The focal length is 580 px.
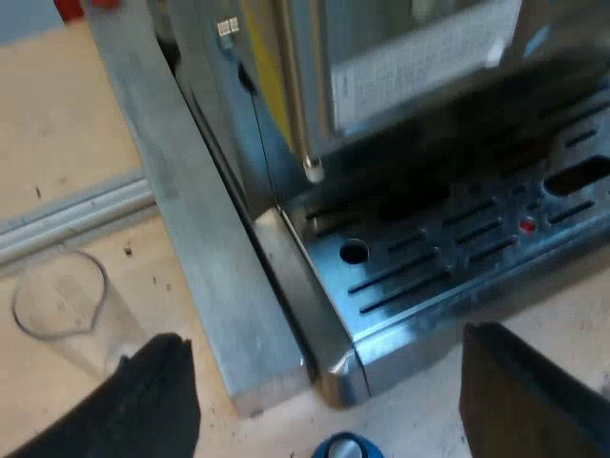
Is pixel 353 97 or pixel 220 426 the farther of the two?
pixel 220 426

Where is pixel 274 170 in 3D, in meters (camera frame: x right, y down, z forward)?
(-0.025, -0.048, 0.377)

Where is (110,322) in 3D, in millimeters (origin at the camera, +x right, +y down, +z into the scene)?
(-111, 44, 320)

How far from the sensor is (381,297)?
0.361 metres

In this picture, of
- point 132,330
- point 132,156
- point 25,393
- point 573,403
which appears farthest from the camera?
point 132,156

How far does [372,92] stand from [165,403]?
0.422 ft

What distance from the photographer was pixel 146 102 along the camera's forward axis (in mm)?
469

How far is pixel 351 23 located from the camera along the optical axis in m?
0.167

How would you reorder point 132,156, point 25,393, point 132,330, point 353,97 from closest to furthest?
point 353,97, point 132,330, point 25,393, point 132,156

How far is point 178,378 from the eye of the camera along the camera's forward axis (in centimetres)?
10.6

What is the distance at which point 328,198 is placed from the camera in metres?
0.401

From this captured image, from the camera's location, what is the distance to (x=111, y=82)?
48.7cm

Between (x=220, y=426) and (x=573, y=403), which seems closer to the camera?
(x=573, y=403)

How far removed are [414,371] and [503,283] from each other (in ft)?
0.264

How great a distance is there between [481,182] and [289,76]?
255 mm

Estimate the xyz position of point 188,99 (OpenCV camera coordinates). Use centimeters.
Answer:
(-10.0, -11.6, 46.9)

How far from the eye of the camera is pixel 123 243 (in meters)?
0.460

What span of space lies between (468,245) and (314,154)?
0.203m

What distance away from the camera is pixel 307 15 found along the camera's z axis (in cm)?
15.9

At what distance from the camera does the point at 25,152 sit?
51.9 cm

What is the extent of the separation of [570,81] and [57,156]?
42.7 cm

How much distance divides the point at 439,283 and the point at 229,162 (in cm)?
17.2

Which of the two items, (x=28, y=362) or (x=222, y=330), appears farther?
(x=28, y=362)
